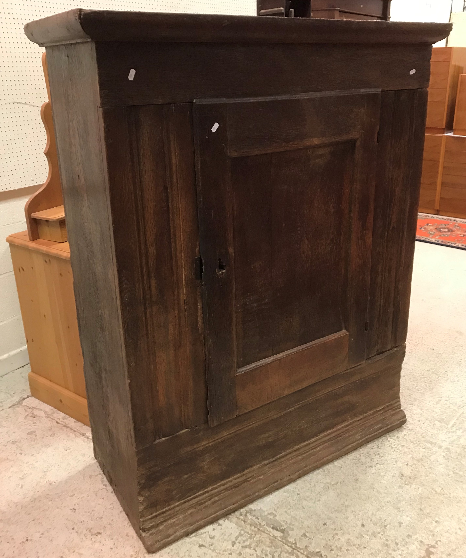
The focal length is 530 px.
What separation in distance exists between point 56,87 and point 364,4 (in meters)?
0.91

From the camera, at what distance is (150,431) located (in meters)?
1.29

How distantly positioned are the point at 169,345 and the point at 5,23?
1362mm

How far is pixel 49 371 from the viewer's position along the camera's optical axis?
1.96 meters

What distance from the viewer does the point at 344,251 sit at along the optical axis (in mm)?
1485

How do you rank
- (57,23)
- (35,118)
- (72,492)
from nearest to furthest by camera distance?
(57,23), (72,492), (35,118)

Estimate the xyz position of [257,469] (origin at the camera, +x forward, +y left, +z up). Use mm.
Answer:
(1524, -72, -551)

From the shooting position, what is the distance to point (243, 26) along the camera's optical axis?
1.08 metres

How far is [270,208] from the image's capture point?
4.29ft

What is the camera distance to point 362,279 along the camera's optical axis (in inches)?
60.4

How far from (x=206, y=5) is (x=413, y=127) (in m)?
1.38

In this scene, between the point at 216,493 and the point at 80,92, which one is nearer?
the point at 80,92

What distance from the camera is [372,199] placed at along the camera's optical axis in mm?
1459

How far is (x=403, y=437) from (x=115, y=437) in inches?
37.3

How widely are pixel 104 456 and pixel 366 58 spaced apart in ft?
4.39

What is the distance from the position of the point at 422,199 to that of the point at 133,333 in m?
3.58

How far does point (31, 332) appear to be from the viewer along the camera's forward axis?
198cm

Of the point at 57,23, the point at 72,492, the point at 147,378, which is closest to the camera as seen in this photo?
the point at 57,23

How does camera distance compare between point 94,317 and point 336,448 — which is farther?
point 336,448

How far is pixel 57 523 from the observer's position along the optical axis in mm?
1439

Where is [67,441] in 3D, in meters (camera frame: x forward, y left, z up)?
(1.78, 0.56, -0.55)

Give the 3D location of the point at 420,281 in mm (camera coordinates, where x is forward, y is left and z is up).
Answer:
(3004, -1068, -13)

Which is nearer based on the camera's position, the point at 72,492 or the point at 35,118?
the point at 72,492
